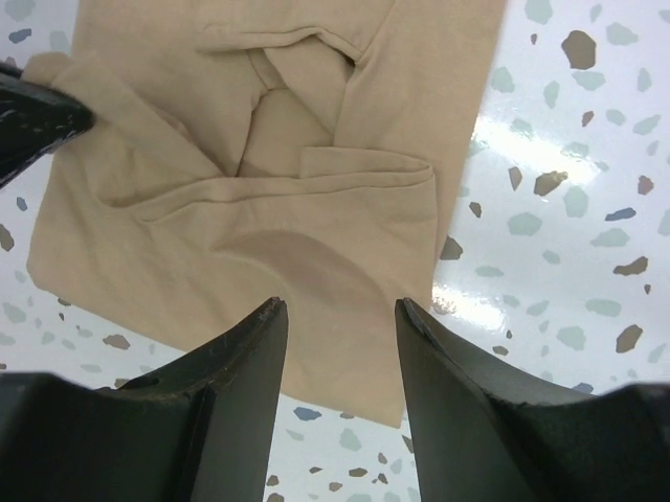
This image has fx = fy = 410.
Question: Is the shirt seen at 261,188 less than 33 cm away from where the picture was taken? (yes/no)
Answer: yes

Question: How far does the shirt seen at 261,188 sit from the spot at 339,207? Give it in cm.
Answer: 5.0 cm

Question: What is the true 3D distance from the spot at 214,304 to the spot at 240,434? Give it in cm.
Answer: 19.6 cm

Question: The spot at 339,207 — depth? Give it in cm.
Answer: 24.3 cm

